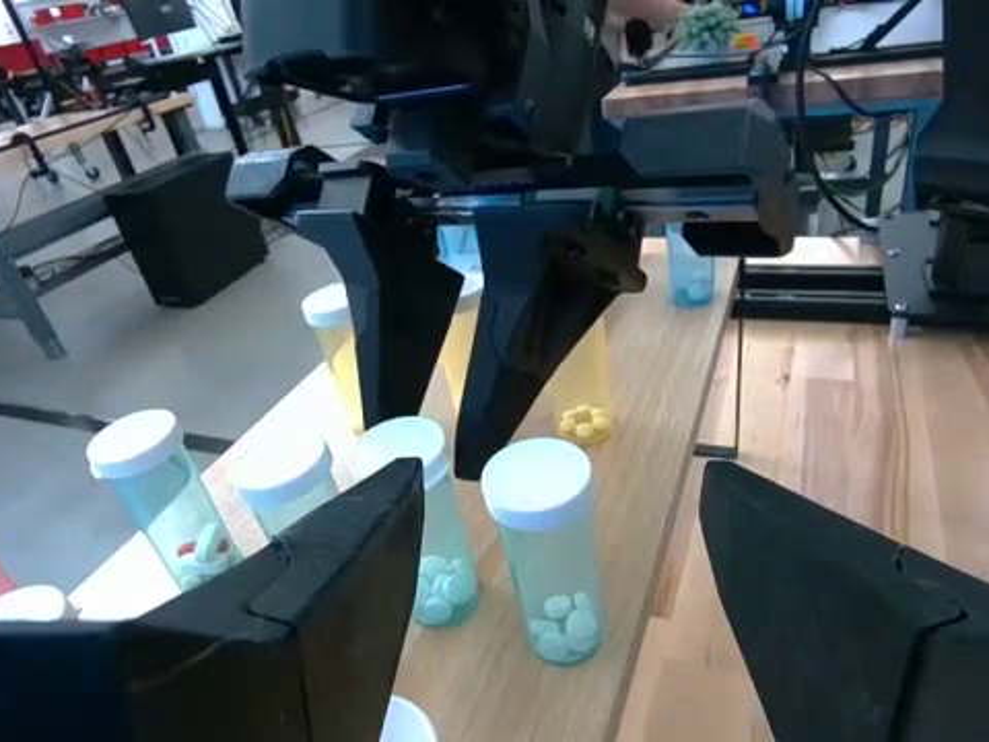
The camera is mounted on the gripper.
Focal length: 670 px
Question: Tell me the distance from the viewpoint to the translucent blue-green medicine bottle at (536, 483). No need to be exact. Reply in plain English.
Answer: In this image, the depth of the translucent blue-green medicine bottle at (536, 483) is roughly 16 centimetres.

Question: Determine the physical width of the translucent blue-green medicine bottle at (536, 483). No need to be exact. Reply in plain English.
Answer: The breadth of the translucent blue-green medicine bottle at (536, 483) is about 2 centimetres.

